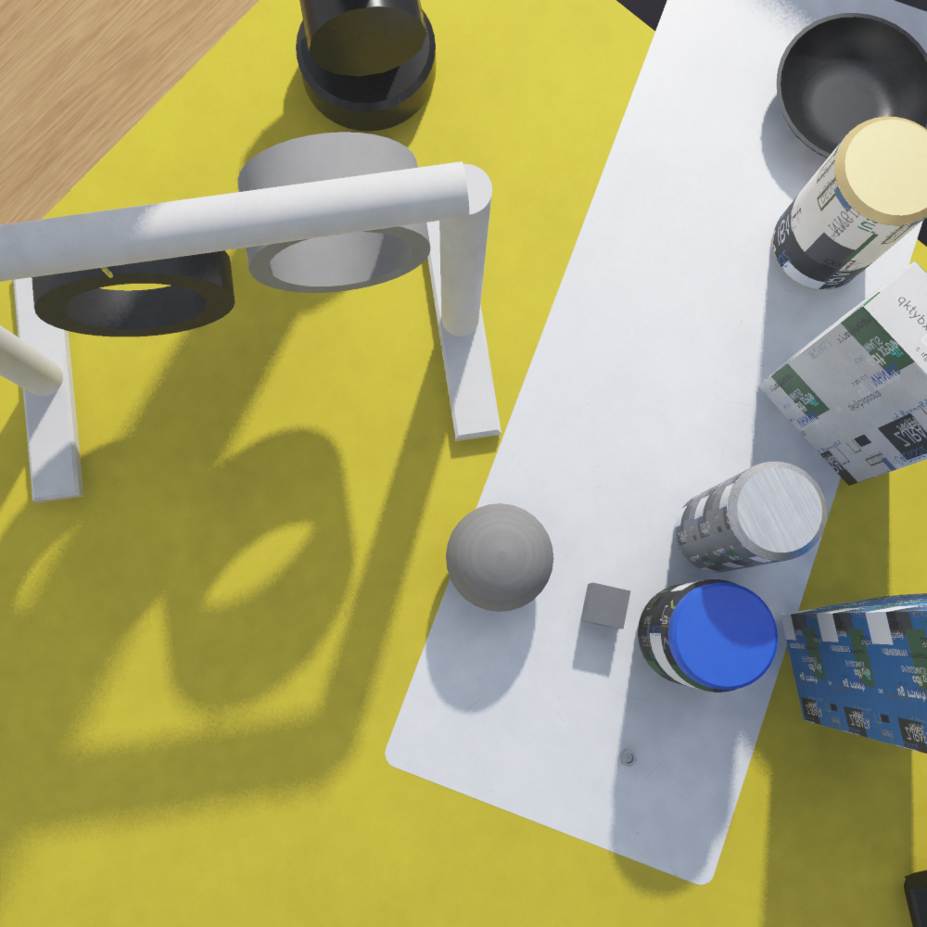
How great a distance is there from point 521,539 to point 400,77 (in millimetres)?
320

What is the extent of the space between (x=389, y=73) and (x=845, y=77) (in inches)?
12.63

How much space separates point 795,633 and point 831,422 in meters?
0.134

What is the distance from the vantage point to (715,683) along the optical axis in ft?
1.821

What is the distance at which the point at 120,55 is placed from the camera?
1396 mm

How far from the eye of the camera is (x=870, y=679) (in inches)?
20.92

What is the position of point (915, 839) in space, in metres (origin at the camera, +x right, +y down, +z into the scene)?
(0.284, 0.237, 0.638)

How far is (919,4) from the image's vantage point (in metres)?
0.982

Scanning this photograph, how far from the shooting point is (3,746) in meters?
0.638

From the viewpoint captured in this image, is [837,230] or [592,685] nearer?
[837,230]

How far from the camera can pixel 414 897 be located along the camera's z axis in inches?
24.72

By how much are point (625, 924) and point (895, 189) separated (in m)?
0.467

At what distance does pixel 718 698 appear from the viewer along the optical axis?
64.9 cm

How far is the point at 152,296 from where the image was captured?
60.2 cm

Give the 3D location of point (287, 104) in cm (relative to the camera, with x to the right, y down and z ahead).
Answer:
(-12.3, -25.1, 70.8)

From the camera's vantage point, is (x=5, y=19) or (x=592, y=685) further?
(x=5, y=19)
